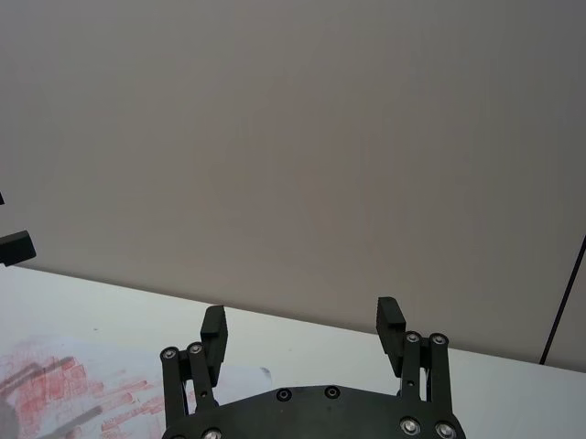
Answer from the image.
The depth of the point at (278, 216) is 415 mm.
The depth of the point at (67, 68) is 409 mm.
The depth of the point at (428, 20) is 298 mm.
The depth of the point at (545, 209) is 333 mm.
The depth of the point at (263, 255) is 443 mm.
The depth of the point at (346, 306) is 442 mm.
